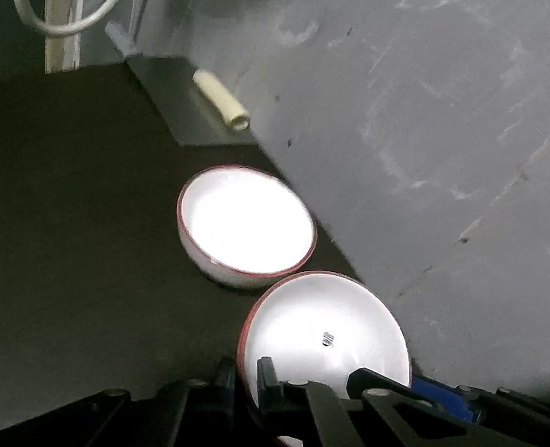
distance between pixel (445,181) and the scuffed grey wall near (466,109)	47 millimetres
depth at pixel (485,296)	198 millimetres
